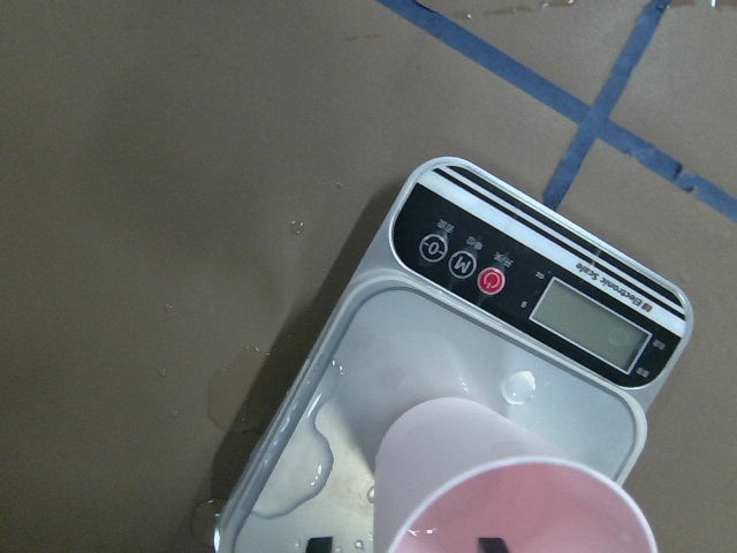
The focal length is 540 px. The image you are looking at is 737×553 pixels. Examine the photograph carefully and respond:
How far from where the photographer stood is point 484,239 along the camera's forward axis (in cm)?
22.9

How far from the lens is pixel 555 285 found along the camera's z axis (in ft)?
0.76

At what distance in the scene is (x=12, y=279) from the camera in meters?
0.23

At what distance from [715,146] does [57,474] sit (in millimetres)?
343

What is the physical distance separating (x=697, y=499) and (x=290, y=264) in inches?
9.42

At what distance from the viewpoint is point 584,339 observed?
236 millimetres

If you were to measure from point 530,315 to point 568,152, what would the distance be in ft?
0.26

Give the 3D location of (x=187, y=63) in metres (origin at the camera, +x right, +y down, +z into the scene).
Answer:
(-0.078, -0.093, 0.230)

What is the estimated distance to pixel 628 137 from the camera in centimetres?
24.9

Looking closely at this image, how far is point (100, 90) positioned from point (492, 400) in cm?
21.3

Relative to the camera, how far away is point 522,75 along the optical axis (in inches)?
9.53

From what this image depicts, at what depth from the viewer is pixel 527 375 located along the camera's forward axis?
0.23 metres

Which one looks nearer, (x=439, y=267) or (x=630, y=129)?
(x=439, y=267)

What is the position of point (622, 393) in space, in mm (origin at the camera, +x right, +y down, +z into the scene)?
(106, 48, 225)

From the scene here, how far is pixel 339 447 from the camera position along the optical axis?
225 millimetres

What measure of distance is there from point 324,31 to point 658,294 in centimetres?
18.7

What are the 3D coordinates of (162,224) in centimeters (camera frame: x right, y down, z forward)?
(-9.1, -2.4, 23.6)

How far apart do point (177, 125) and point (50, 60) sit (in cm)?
5.9

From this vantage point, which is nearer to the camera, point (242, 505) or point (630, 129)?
point (242, 505)

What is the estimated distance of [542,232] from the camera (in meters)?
0.23

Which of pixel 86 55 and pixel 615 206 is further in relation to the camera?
pixel 615 206
